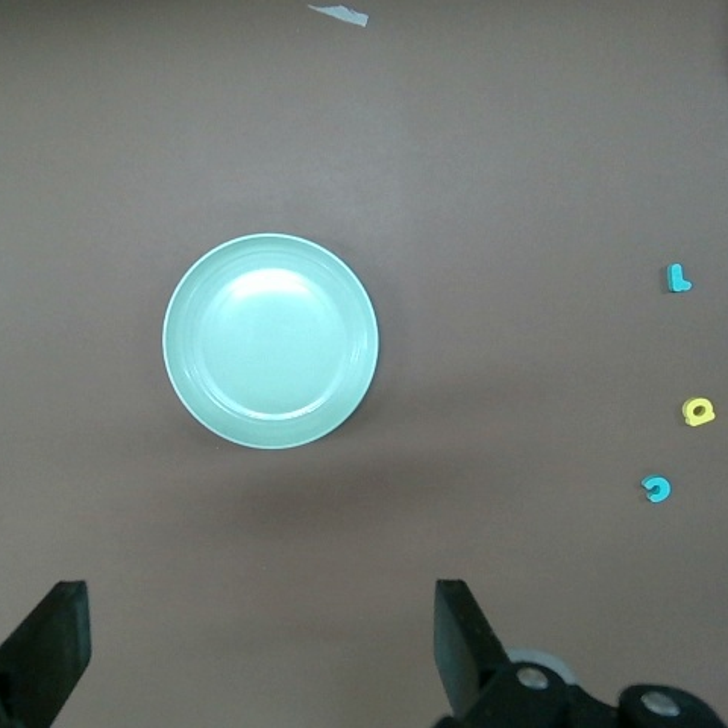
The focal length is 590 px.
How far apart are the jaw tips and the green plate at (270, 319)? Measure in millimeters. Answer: 399
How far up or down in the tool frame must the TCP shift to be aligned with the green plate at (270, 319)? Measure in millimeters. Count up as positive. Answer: 76
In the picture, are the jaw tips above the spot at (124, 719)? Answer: yes
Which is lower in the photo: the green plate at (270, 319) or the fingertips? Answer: the fingertips
